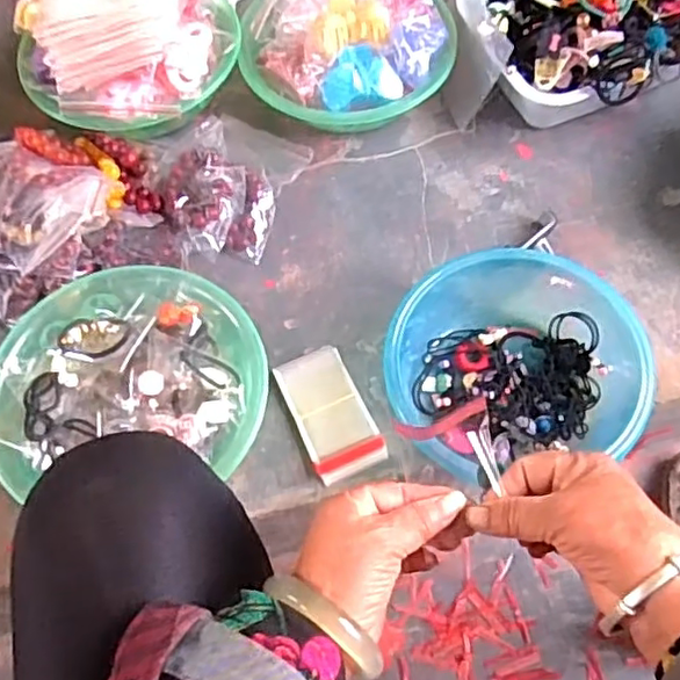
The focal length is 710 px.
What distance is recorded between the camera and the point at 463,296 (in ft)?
2.341

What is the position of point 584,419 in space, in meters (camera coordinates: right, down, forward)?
(0.227, 0.074, 0.650)

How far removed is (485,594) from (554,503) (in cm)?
44.0

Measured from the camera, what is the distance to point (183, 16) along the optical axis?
770 mm

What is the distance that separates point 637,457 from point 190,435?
0.516m

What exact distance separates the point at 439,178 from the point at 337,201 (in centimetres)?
11.9

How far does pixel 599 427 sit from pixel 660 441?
21.4 cm

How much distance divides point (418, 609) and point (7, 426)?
1.475 ft

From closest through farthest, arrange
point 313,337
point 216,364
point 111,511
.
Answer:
point 111,511 < point 216,364 < point 313,337

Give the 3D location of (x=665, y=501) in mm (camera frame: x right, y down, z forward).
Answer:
(360, 179, 769)

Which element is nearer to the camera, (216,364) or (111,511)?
(111,511)

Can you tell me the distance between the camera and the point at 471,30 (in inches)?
30.53

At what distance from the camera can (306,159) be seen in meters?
0.801

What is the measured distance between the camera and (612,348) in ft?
2.123

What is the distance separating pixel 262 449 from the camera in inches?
26.04

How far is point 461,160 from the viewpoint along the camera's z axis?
79.9 cm

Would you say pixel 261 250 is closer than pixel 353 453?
No

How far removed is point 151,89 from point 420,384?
0.418 meters

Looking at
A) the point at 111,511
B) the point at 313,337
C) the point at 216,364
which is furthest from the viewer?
the point at 313,337

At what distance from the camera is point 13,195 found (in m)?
0.668

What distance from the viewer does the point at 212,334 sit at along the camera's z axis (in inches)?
26.11

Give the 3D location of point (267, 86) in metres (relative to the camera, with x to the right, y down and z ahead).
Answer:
(-0.079, -0.276, 0.779)

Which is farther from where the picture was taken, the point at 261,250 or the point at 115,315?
the point at 261,250
